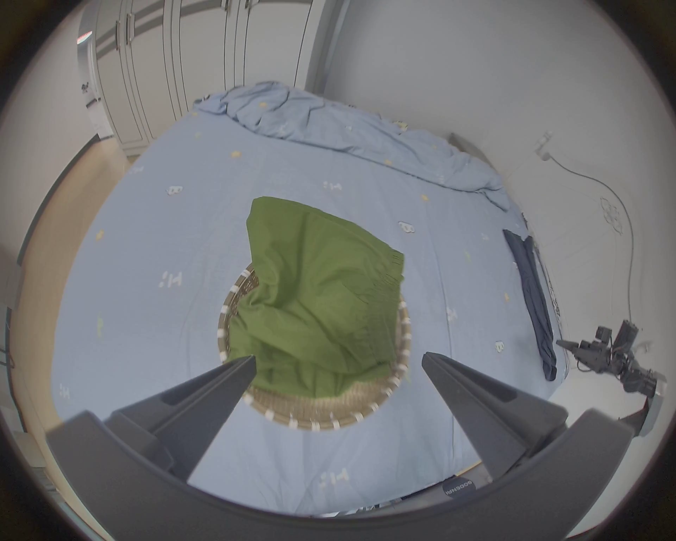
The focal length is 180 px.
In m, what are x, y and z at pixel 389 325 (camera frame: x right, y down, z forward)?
(0.082, 0.088, 0.276)

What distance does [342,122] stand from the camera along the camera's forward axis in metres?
0.562

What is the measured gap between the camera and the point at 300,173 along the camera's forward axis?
1.478 feet

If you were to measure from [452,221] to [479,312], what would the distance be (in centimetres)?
31.5

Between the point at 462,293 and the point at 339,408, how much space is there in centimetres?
42.2

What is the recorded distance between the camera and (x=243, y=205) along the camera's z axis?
36.7 centimetres

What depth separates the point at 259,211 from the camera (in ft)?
0.727

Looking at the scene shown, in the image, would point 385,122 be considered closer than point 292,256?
No

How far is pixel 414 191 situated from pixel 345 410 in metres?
0.622

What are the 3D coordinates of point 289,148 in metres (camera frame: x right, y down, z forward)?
(-0.152, -0.381, 0.491)

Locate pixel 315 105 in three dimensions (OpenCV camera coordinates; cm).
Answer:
(-9.0, -65.9, 56.8)

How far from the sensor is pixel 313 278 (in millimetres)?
281

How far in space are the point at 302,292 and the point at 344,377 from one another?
0.144m

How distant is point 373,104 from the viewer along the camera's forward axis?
3.678ft

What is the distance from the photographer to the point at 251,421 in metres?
0.213

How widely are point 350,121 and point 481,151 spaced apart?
164.6 centimetres

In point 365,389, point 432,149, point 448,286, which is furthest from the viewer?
point 432,149

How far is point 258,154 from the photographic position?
448 mm

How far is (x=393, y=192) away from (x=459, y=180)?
41.6 centimetres

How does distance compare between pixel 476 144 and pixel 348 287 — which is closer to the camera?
pixel 348 287

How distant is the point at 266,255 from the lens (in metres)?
0.215

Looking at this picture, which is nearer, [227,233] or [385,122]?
[227,233]

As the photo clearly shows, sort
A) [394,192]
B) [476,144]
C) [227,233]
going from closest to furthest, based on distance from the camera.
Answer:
1. [227,233]
2. [394,192]
3. [476,144]
